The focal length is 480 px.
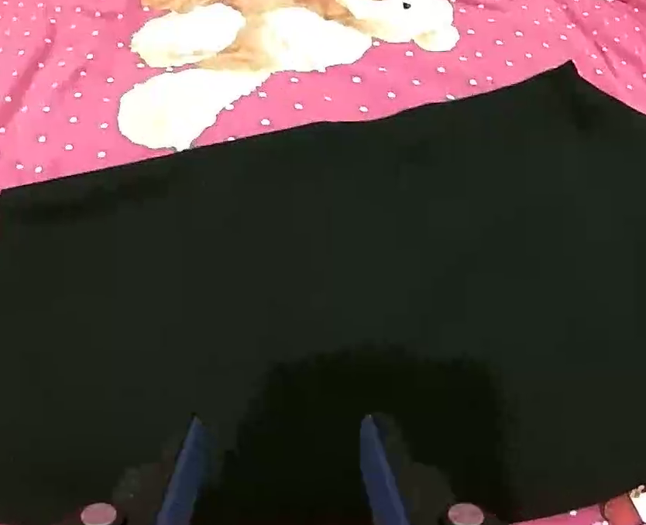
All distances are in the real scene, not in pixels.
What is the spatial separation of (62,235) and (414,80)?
203mm

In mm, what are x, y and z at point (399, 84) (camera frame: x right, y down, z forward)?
(44, -100, 256)

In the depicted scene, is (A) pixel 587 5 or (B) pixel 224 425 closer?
(B) pixel 224 425

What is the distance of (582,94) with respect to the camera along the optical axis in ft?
0.788

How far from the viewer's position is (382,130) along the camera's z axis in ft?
0.748

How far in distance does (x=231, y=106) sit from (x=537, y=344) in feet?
0.613

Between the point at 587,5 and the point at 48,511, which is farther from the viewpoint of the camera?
the point at 587,5

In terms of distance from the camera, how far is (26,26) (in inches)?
9.99

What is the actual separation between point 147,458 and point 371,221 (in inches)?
5.24

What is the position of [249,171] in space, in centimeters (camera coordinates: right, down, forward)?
(-3.3, -4.1, 21.3)

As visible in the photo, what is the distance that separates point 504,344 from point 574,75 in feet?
0.565

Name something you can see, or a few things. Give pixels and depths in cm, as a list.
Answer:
- quilt [52, 76]: 23.7 cm

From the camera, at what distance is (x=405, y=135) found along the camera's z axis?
8.95 inches

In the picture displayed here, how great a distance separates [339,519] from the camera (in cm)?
15.8

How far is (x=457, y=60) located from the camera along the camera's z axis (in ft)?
0.877

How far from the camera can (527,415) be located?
178mm

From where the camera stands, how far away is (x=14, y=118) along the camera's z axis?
0.222m

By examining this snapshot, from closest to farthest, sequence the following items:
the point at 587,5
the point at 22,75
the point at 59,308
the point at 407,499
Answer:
1. the point at 407,499
2. the point at 59,308
3. the point at 22,75
4. the point at 587,5
